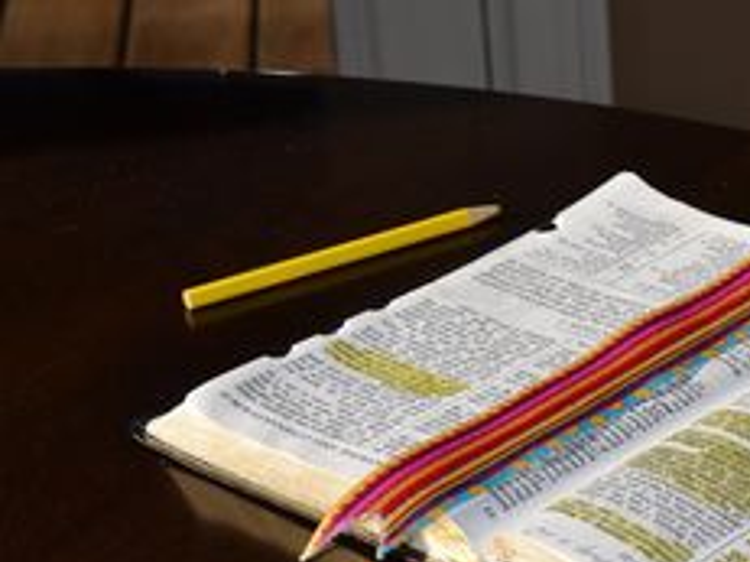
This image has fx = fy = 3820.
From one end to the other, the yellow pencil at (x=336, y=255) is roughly 0.4 feet.
